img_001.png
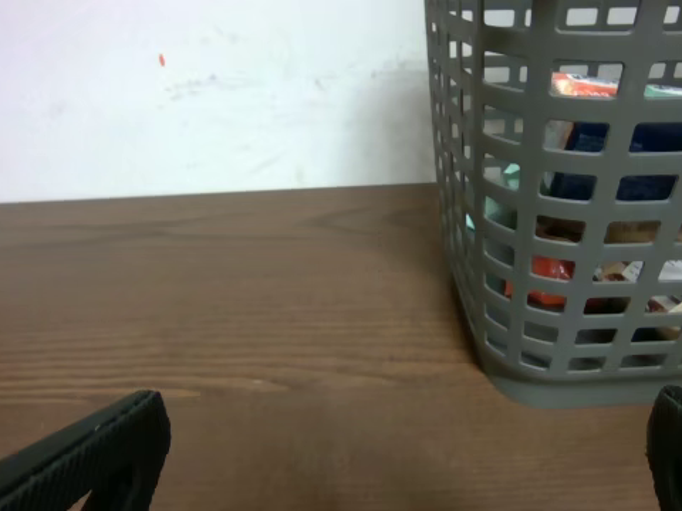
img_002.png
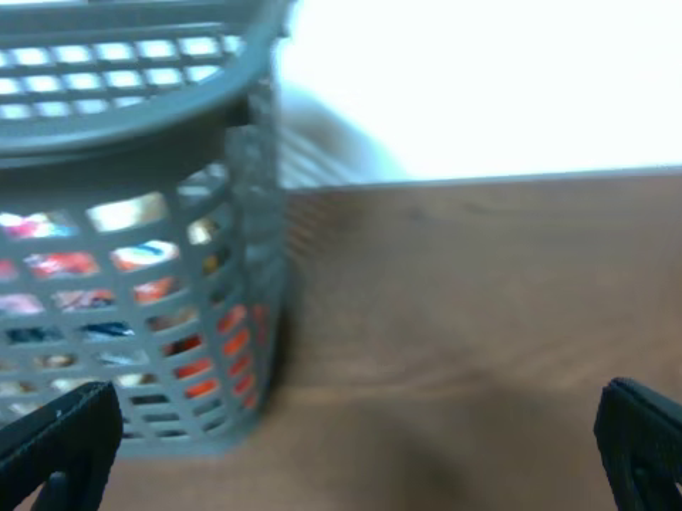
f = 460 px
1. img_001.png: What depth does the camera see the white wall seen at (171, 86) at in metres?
Approx. 0.566m.
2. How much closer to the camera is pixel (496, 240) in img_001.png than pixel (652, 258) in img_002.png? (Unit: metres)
0.256m.
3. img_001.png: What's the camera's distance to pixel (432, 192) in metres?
Approx. 0.593m.
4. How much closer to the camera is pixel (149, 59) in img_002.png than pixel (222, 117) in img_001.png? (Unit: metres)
0.210m.
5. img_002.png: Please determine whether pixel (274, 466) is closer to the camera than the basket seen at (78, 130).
No.
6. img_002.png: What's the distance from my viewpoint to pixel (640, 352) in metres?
Approx. 0.395m.
